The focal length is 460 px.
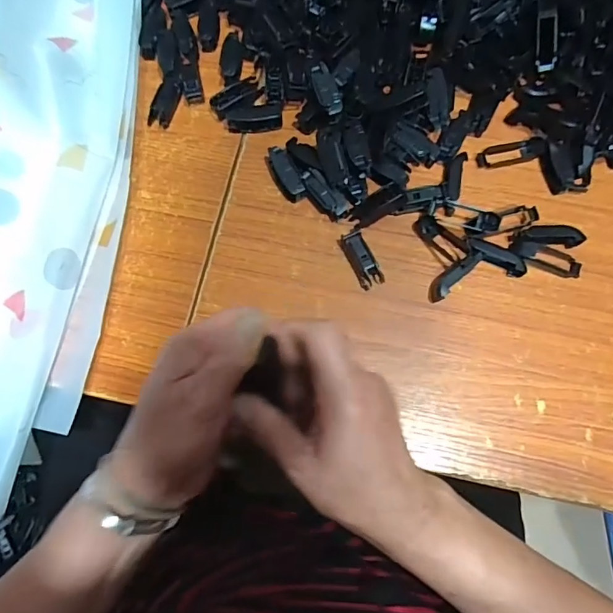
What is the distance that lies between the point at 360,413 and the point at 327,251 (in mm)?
171

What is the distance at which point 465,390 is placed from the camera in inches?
13.84

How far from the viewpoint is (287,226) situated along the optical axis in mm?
388

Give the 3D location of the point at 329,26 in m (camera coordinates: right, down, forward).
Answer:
(0.019, -0.239, 0.389)

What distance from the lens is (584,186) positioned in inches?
15.18

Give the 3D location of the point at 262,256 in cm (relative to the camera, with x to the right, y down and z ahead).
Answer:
(-3.7, -4.2, 38.1)

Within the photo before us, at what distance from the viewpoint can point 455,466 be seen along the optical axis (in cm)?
33.7

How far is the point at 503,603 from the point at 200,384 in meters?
0.197

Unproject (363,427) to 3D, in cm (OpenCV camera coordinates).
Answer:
(3.1, 6.5, 24.6)

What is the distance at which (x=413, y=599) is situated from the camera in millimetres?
272

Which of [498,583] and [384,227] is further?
[384,227]

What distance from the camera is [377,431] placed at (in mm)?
249

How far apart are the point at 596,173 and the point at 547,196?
48 mm

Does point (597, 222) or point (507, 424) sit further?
point (597, 222)

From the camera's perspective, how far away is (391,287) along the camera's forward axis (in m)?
0.373

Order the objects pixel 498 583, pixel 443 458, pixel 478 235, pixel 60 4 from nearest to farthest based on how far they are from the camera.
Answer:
pixel 498 583, pixel 443 458, pixel 478 235, pixel 60 4

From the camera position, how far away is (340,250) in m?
0.381

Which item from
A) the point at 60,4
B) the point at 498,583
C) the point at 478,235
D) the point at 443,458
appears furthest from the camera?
the point at 60,4

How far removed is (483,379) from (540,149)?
20.3cm

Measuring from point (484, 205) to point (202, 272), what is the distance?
24.6cm

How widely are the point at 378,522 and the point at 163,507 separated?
0.122 m

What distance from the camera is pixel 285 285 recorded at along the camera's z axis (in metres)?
0.374
